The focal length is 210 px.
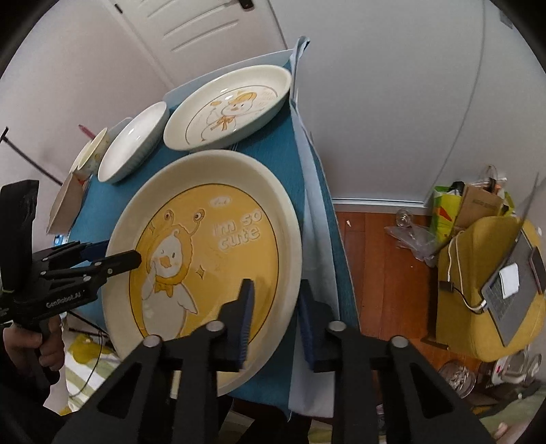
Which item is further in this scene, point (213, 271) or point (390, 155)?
point (390, 155)

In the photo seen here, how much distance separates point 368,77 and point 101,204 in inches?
23.61

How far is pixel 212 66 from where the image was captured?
919 mm

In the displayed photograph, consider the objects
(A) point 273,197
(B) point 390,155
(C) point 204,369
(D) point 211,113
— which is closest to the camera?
(C) point 204,369

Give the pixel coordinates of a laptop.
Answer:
(494,283)

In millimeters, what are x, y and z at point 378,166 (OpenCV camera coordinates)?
(351, -223, 612)

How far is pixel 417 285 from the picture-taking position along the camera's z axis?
0.667 metres

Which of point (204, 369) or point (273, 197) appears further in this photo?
point (273, 197)

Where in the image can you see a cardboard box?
(65,208)

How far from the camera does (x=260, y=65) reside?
0.227 meters

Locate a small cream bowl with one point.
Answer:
(91, 153)

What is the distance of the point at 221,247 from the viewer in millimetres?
150

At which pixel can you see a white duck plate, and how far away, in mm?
(228, 106), 231 mm

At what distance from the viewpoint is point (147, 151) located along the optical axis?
24.6 centimetres

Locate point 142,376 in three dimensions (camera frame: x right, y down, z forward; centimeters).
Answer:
(-4.2, 4.6, 4.6)

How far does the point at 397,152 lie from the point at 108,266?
70.0cm

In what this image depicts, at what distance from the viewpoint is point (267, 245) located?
0.136 m

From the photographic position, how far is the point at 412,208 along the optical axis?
736 millimetres

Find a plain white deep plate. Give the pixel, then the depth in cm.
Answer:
[135, 143], 29.7 cm

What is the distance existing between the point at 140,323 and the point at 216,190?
13.5 cm

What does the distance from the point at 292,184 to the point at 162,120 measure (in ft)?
0.750

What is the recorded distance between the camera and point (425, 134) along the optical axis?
41.7cm
